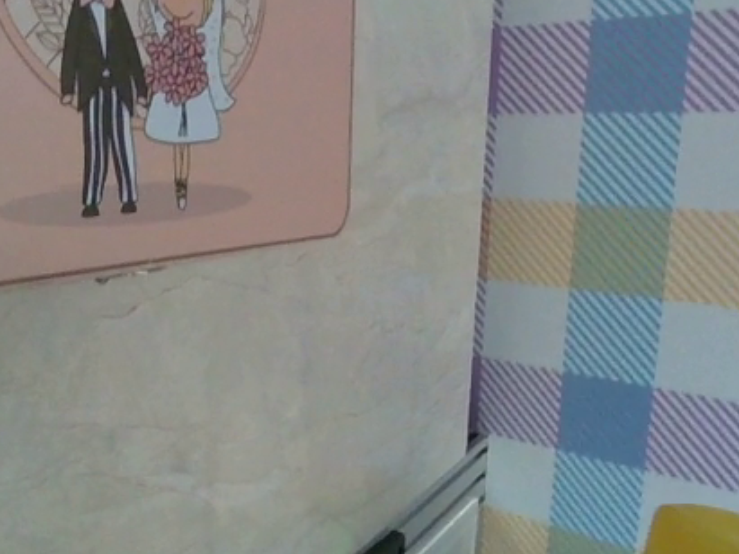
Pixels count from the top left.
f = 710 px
In this picture, how far from the camera is the point at (74,464) (inches)? Just the number.
Answer: 12.3
From where this photo was taken, how far away is the point at (477,396) (inches)? Just the number.
Answer: 31.9
The point at (716,526) is less than 6 inches from camera, true?
Answer: yes
